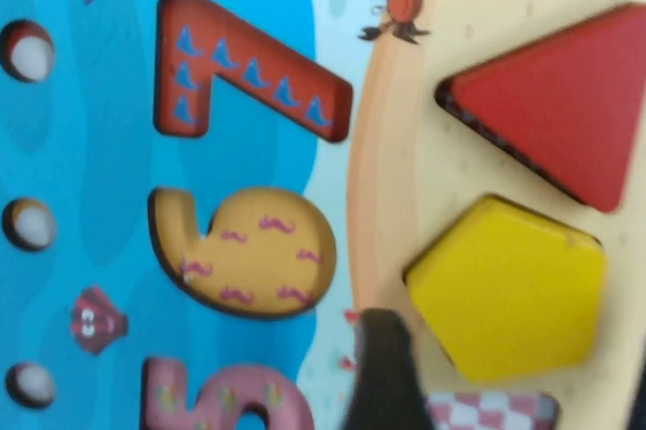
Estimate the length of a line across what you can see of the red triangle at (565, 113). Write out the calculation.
Real span ≈ 3.2 cm
Endpoints: (536, 42), (606, 211)
Span in the image = √((606 − 536)² + (211 − 42)²) = 183 px
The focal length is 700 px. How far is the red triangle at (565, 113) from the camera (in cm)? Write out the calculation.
Distance = focal length × real span / span in the image = 700 × 3.2 / 183 = 12.2 cm
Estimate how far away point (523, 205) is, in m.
0.127
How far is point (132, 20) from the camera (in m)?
0.129
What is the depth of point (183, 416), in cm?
15.2
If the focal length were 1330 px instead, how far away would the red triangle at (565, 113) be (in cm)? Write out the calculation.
Distance = focal length × real span / span in the image = 1330 × 3.2 / 183 = 23.3 cm
